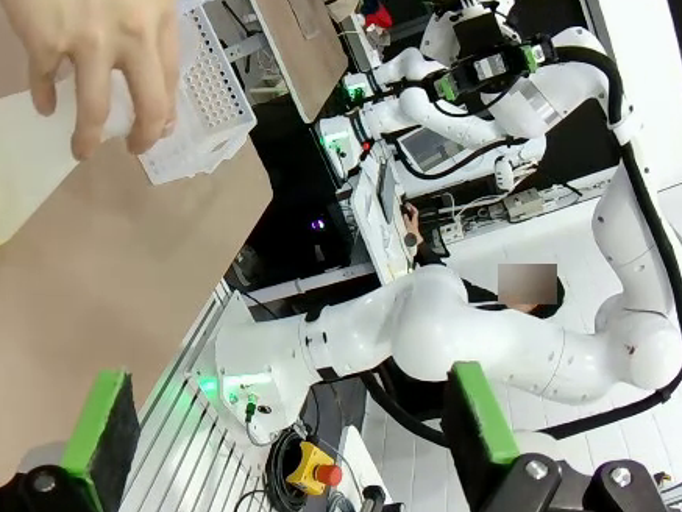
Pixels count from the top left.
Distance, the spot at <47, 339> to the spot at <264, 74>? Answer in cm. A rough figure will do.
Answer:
286 centimetres or so.
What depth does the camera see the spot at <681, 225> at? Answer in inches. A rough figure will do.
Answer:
Somewhere near 142 inches.
